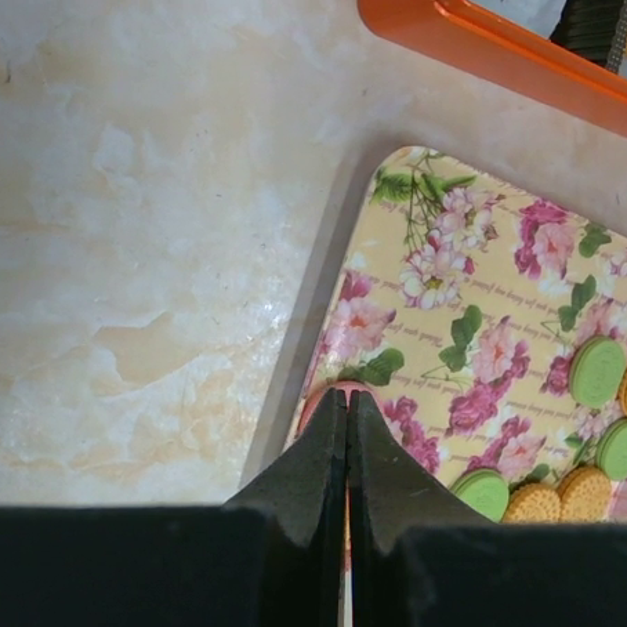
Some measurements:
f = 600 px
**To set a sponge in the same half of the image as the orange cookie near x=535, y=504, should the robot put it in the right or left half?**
Right

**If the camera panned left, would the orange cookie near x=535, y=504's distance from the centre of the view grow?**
Yes

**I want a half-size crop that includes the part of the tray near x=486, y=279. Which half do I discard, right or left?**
Left

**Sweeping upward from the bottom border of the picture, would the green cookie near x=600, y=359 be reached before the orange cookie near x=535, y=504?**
No

